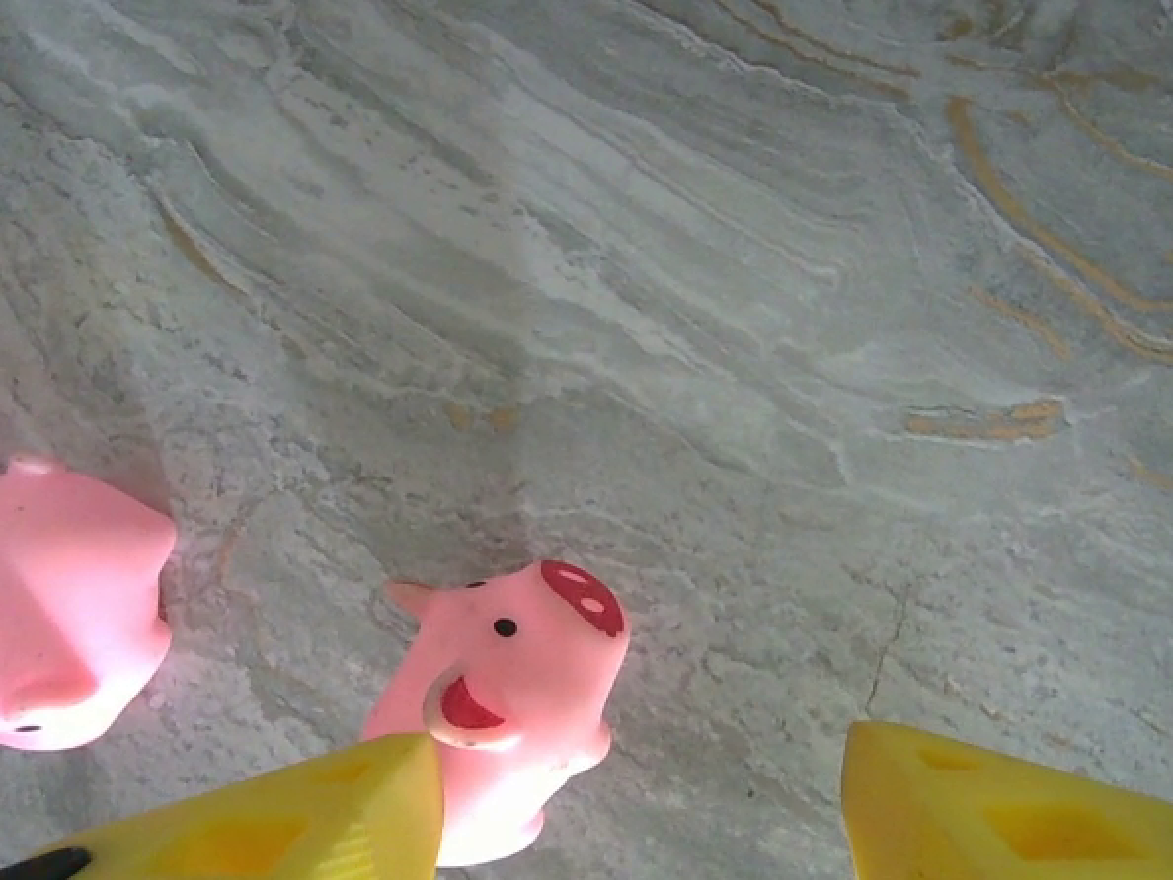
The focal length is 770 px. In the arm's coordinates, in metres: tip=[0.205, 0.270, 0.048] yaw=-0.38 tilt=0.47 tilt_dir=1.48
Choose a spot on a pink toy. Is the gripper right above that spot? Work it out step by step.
Pink toy: pixel (85, 551)
Spot straight below the gripper: (671, 690)
Offset right in the image ~ -0.087 m
Offset up in the image ~ 0.026 m
Image right, in the arm's axes = (cos(yaw), sin(yaw)) = (cos(-0.38), sin(-0.38)) = (0.929, -0.371)
Image up, in the arm's axes = (-sin(yaw), cos(yaw)) = (0.371, 0.929)
Move = offset right * image right + offset up * image up = -0.087 * (0.929, -0.371) + 0.026 * (0.371, 0.929) = (-0.071, 0.056) m
Target = tip + move = (0.205, 0.270) + (-0.071, 0.056) = (0.134, 0.326) m
Distance to move = sqrt((-0.071)**2 + 0.056**2) = 0.090 m
Lined up (within 0.02 m)? 0.090 >= 0.02, so no
